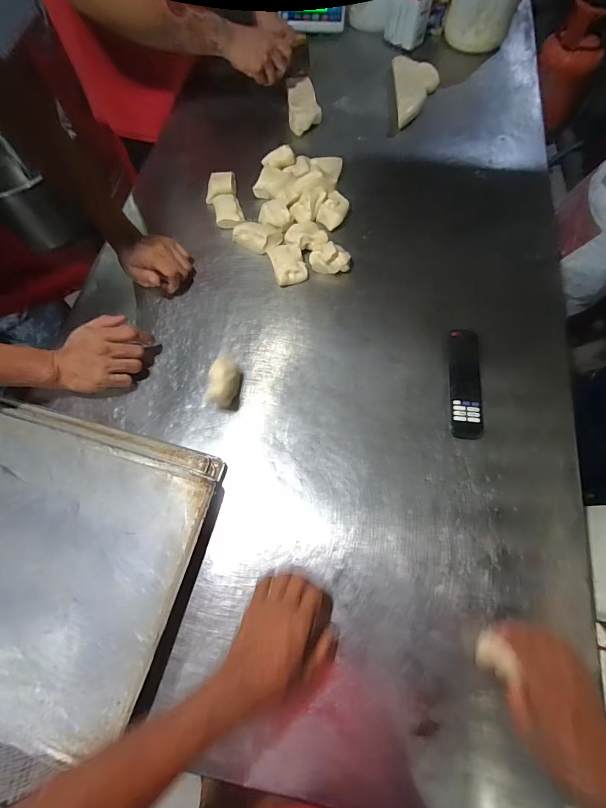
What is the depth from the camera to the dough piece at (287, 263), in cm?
67.2
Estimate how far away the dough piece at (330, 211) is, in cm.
70.7
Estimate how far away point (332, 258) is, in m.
0.643
